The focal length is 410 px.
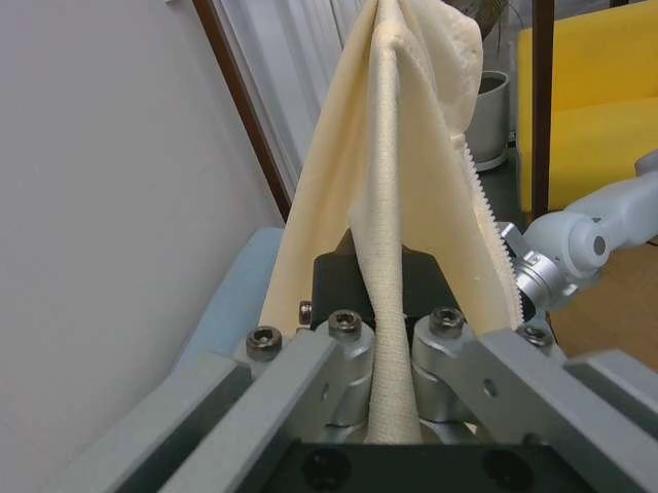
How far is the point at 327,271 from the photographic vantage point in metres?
0.173

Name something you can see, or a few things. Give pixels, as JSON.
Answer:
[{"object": "cloth", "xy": [401, 185]}, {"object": "yellow seat", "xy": [607, 83]}]

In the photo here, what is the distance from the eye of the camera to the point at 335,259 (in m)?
0.185
